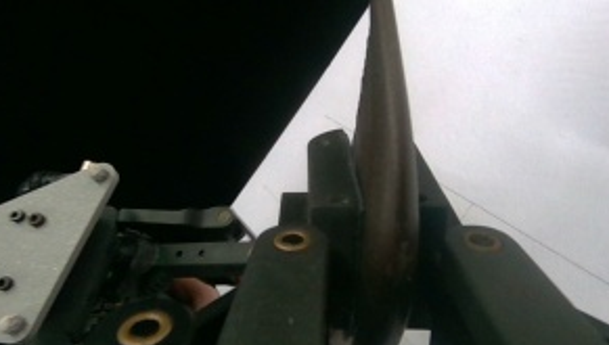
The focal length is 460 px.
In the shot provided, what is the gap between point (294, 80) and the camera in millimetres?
1225

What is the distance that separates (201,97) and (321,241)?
109.9 centimetres

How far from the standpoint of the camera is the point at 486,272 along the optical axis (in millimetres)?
65

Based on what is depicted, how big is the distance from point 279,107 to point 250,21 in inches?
9.45

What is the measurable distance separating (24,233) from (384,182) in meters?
0.147

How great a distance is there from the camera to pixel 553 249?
9.44 inches

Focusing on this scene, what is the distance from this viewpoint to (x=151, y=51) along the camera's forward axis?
1028 mm

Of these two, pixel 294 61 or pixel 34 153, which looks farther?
pixel 294 61

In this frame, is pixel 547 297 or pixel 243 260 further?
pixel 243 260

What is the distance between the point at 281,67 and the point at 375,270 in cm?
116.2

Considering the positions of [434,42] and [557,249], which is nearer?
[557,249]

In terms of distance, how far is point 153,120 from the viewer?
1.087m

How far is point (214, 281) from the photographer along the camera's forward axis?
0.677ft

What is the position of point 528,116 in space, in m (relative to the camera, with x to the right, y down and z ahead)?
(0.142, -0.036, 0.283)

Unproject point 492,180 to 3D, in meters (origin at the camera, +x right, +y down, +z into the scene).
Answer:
(0.118, 0.005, 0.283)

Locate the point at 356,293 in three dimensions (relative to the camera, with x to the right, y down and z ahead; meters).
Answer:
(0.009, 0.020, 0.077)

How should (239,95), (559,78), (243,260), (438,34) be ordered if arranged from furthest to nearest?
1. (239,95)
2. (438,34)
3. (559,78)
4. (243,260)

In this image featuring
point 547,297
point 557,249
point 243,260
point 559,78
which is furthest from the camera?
point 559,78

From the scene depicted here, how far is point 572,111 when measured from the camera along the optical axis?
0.860 feet

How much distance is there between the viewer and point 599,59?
0.262m

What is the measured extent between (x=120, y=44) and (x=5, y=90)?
9.47 inches

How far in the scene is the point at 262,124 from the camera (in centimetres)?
122.8

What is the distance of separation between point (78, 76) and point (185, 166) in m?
0.328
